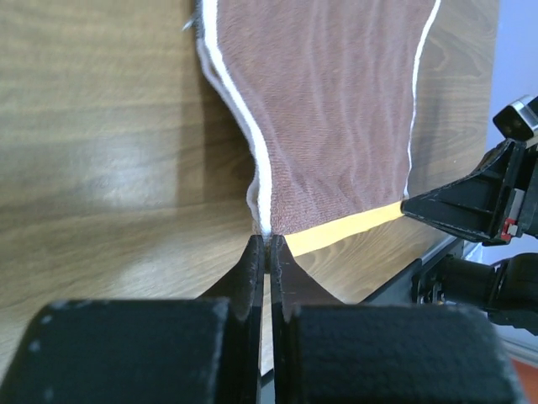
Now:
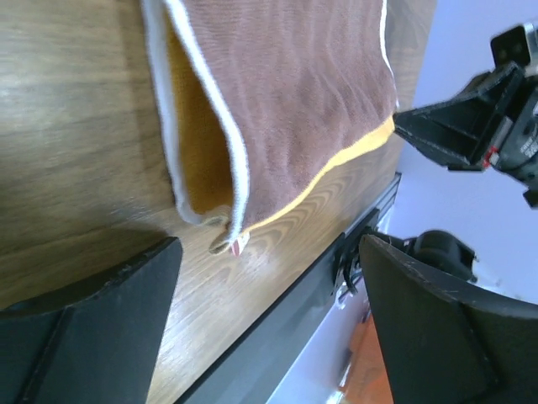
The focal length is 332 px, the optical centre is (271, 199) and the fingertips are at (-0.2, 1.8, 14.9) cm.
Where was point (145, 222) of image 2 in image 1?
[222, 206]
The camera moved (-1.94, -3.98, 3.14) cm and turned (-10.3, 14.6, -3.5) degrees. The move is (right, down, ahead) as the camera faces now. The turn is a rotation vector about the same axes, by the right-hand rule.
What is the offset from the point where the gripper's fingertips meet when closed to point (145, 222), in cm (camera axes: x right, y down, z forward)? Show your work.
Match in image 1: (222, 206)
Lens distortion: small
With the camera's turn undone = (222, 206) rotated by (10.3, -14.6, 3.5) degrees = (130, 138)
Shift in y = 138 − 222 = -84 px
Pixels from centre = 138 − 199 = -61 px
Depth = (focal length × move down − pixels from centre × move ahead) ÷ shift = (332 × (-3.98) − (-61) × 3.14) ÷ (-84) = (-1321.36 − (-191.54)) ÷ (-84) = -1129.82 ÷ (-84) = 13.5 cm
Right of the camera = (x − centre x) × depth ÷ focal length = (145 − 271) × 13.5 ÷ 332 = -5.1 cm
Down from the camera = (y − centre y) × depth ÷ focal length = (222 − 199) × 13.5 ÷ 332 = 0.9 cm
Offset = (right, down, depth) − fingertips = (-5.1, 0.9, 13.5) − (-0.2, 1.8, 14.9) = (-4.9, -0.9, -1.4) cm
If I closed now, would that point be between the fingertips? maybe
